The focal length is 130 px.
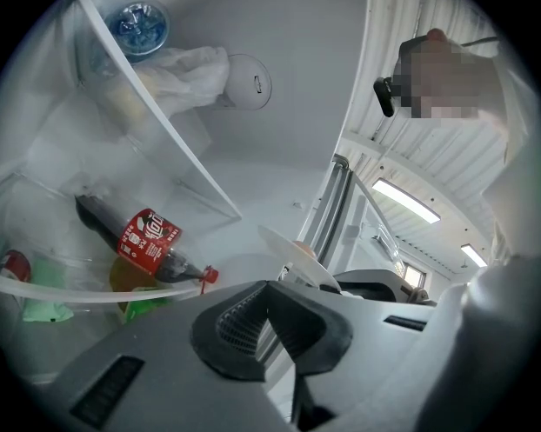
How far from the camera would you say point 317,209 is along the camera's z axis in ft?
1.014

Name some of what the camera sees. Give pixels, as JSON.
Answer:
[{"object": "dark cola bottle", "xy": [138, 242]}, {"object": "clear shelf", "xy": [179, 160]}, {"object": "crumpled clear bag", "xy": [187, 73]}, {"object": "blue-topped bottle", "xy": [136, 25]}]

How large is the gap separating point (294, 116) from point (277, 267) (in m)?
0.325

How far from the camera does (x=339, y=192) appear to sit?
0.317m

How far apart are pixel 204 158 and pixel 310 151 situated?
349 millimetres

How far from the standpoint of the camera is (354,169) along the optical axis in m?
1.873

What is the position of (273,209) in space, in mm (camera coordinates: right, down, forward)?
(7, -15, 315)

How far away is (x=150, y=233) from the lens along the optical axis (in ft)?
0.525

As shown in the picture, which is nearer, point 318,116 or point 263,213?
point 318,116

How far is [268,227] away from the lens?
0.301m

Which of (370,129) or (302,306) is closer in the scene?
(302,306)

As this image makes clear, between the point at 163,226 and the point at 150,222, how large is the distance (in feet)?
0.075

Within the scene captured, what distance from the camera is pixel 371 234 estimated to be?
270 mm

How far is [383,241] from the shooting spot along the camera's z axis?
0.859 ft

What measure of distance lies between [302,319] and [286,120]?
0.335 meters

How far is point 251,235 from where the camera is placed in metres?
0.298

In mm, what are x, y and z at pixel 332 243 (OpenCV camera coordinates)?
(140, 62, 276)

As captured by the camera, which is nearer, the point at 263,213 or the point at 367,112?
the point at 263,213
